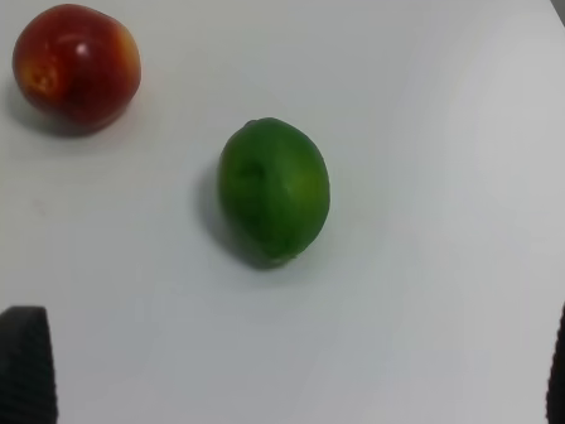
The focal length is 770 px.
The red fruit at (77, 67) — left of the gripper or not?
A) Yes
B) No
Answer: A)
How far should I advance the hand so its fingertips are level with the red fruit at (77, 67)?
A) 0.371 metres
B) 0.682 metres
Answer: A)
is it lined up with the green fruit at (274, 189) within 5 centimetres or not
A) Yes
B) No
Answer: B)
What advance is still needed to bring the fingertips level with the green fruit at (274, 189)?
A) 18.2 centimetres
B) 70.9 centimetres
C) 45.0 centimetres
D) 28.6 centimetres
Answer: D)
